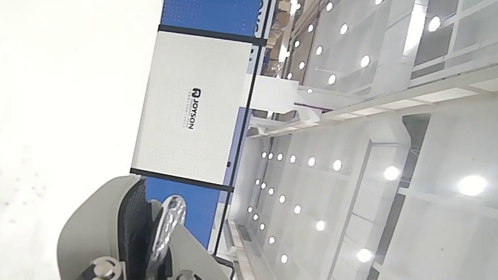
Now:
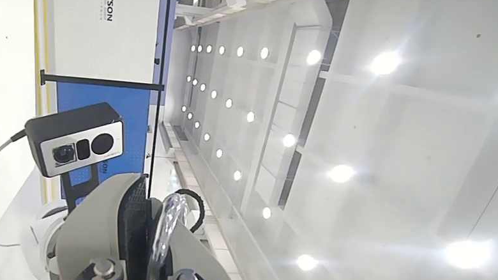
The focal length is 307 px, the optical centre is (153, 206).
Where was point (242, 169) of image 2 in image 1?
[309, 279]
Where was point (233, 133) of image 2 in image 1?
[301, 240]
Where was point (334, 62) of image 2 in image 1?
[414, 179]
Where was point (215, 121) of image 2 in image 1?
[282, 225]
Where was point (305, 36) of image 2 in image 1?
[381, 152]
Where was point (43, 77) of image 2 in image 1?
hidden
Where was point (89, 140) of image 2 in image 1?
hidden
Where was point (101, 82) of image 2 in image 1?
[175, 178]
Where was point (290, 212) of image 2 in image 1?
out of view
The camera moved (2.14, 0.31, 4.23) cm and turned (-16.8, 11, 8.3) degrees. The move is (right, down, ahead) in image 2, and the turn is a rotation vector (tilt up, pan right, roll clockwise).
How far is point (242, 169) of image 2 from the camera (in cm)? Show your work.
Same point in image 1: (309, 279)
Lens distortion: small
Corrected for the turn = (309, 279) rotated by (16.8, -11, -8.3) degrees = (241, 169)
Shift in x = 241 − 242 = -1 px, too small to triangulate
Estimated depth ≈ 660.4 cm
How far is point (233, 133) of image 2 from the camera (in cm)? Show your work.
Same point in image 1: (301, 240)
Lens distortion: small
Corrected for the turn = (301, 240) rotated by (16.8, -11, -8.3) degrees = (232, 133)
Shift in x = 232 − 233 = -1 px, too small to triangulate
Estimated depth ≈ 689.6 cm
